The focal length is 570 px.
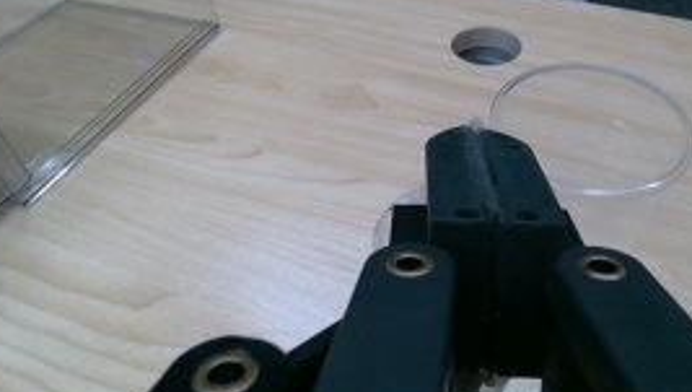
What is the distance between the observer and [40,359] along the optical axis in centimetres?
26.4

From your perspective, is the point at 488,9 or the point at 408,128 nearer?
the point at 408,128

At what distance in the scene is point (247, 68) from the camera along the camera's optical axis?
39.7 cm

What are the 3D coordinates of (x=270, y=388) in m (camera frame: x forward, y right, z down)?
(0.059, -0.007, 0.019)

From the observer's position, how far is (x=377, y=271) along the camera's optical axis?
7.4 centimetres

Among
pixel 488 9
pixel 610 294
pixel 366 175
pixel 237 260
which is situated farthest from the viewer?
pixel 488 9

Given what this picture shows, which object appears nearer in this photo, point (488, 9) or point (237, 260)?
point (237, 260)

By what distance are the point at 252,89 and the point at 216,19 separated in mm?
86

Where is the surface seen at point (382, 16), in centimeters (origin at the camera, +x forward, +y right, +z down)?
(42.7, 2.8, -13.8)

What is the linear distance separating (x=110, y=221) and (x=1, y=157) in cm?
6.1

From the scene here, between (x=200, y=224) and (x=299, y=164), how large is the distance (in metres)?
0.061

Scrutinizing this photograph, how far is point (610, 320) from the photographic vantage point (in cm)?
6.1

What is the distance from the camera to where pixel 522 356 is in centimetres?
8.2

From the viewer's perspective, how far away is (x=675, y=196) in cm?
27.6

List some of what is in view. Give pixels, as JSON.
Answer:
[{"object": "clear plastic cup", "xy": [592, 125]}]

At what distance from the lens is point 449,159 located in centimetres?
10.5

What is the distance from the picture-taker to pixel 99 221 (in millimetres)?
315

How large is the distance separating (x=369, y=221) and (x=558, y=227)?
0.215 m
